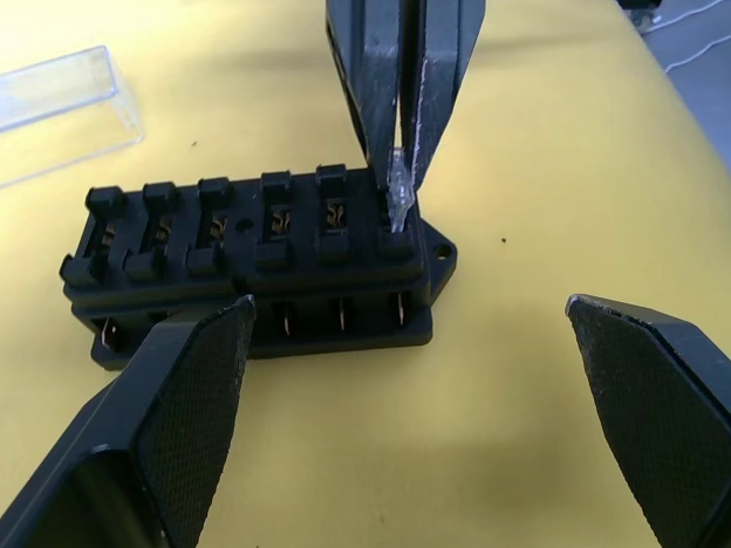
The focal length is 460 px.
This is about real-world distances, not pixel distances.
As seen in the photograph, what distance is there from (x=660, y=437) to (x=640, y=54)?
0.203 meters

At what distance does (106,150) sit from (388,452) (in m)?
0.172

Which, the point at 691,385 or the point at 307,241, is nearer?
the point at 691,385

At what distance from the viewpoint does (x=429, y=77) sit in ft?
0.303

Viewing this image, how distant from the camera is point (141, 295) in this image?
118mm

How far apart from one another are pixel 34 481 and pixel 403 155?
8.4 centimetres

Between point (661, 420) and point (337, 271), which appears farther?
point (337, 271)

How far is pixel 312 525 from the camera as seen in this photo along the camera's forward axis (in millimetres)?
108

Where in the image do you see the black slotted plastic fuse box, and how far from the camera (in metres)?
[255, 257], 0.114 metres

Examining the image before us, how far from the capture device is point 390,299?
123 millimetres

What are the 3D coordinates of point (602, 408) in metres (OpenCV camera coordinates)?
(0.047, 0.026, 0.090)

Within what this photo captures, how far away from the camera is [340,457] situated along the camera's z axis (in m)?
0.117

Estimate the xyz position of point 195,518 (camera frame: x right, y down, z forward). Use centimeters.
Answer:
(-2.6, 3.7, 7.0)

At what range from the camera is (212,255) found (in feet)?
0.377

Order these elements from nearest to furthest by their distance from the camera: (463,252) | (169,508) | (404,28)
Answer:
1. (169,508)
2. (404,28)
3. (463,252)

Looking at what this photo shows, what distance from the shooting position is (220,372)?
0.270 feet

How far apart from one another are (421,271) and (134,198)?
3.48 inches

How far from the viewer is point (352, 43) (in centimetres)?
9.5
